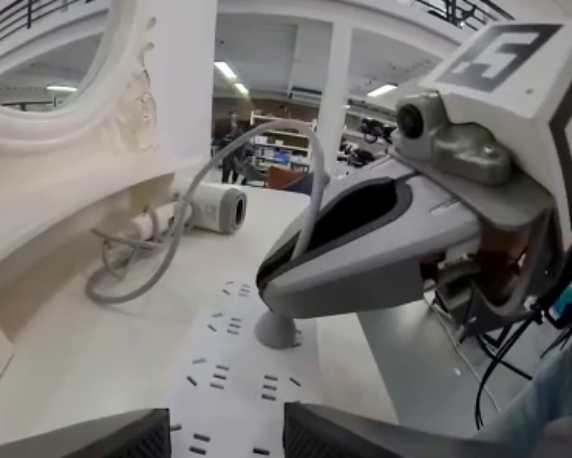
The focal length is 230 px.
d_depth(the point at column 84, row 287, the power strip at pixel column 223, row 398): 8 centimetres
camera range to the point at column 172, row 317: 17 centimetres
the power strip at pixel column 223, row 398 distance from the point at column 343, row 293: 8 centimetres
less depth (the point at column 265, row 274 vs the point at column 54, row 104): The point at column 265, row 274
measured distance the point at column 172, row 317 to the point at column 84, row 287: 11 centimetres
